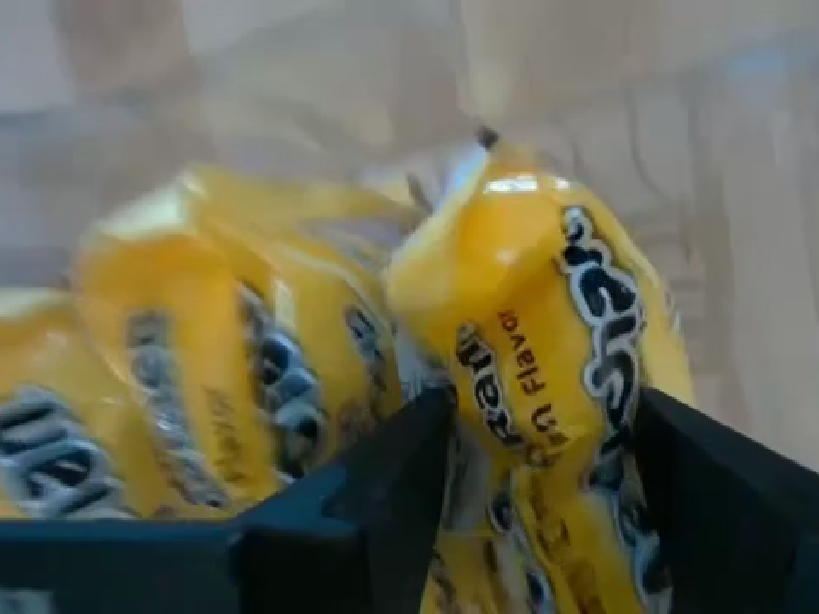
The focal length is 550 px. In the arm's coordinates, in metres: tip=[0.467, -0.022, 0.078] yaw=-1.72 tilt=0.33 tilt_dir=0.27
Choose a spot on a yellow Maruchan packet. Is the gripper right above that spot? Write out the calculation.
Yellow Maruchan packet: pixel (553, 369)
Spot straight below the gripper: (539, 409)
Offset right in the image ≈ 0.004 m
Offset up in the image ≈ 0.010 m
Image right, in the arm's axes = (cos(yaw), sin(yaw)) = (cos(-1.72), sin(-1.72)) = (-0.149, -0.989)
Image up, in the arm's axes = (-sin(yaw), cos(yaw)) = (0.989, -0.149)
Move = offset right · image right + offset up · image up = 0.004 · (-0.149, -0.989) + 0.010 · (0.989, -0.149) = (0.009, -0.005) m
Goal = tip + move = (0.467, -0.022) + (0.009, -0.005) = (0.476, -0.027) m
Distance to move = √(0.009² + (-0.005)²) = 0.010 m
Lined up (within 0.02 m)? 0.010 < 0.02, so yes
